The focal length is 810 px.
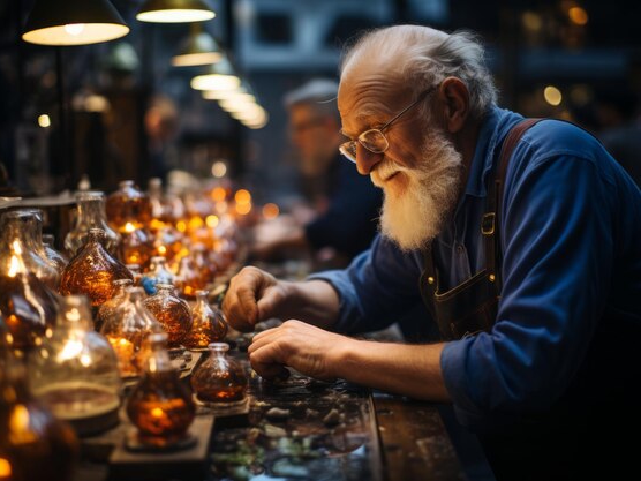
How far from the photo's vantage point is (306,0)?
23062mm

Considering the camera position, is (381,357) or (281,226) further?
(281,226)

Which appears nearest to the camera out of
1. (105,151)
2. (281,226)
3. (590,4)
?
(105,151)

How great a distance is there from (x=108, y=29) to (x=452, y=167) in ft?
4.39

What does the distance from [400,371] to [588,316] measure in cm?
52

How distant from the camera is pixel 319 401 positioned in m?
2.29

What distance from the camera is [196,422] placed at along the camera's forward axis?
192 cm

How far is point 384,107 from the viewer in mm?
2697

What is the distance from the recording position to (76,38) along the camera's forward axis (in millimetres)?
2979

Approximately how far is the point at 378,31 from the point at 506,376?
1.34 metres

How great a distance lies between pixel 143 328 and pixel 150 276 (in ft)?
2.35

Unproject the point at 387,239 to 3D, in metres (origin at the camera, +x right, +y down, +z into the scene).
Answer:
(0.27, 0.00, 3.27)

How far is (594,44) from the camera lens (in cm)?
2147

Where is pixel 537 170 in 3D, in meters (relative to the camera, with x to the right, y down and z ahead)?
(0.62, -0.20, 2.32)

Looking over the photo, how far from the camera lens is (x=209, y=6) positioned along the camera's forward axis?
3.84 metres

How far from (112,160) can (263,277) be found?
7.72 ft

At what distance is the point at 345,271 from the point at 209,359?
55.4 inches

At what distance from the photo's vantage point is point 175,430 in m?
1.78

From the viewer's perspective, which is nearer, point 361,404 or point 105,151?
point 361,404

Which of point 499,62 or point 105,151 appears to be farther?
point 499,62

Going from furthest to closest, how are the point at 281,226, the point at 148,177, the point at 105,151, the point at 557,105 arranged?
the point at 557,105 > the point at 281,226 > the point at 148,177 > the point at 105,151

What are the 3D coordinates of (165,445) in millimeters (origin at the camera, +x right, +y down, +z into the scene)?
(-335, 444, 1758)

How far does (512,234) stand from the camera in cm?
237
